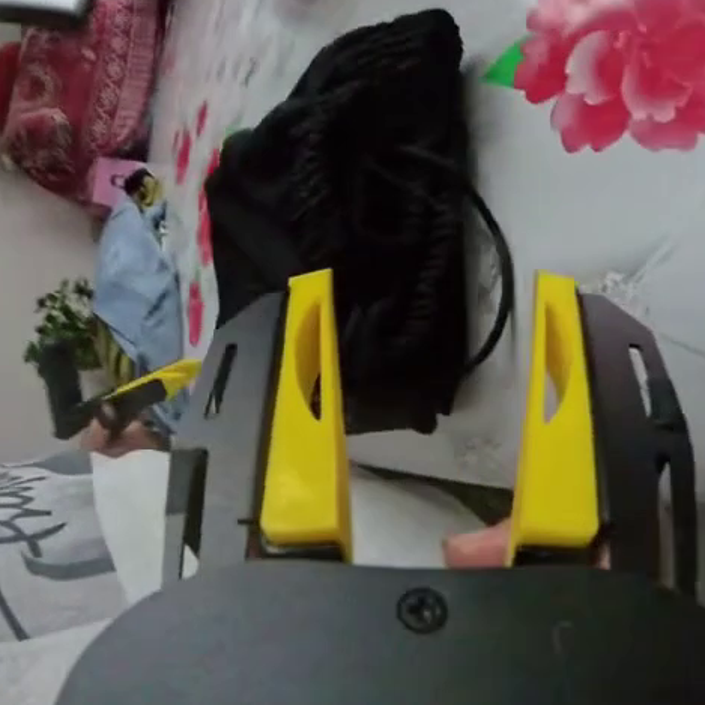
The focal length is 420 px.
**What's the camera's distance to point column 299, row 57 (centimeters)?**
Its depth is about 40.6 cm.

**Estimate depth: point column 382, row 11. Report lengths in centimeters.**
28.3 cm or so.

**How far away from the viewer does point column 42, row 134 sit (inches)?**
Its depth is about 56.2 in.

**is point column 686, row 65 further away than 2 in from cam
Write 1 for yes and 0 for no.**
1

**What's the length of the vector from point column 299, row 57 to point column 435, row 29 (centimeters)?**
Estimated: 28.0 cm.

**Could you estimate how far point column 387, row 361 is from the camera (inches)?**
It's 8.8 in away.

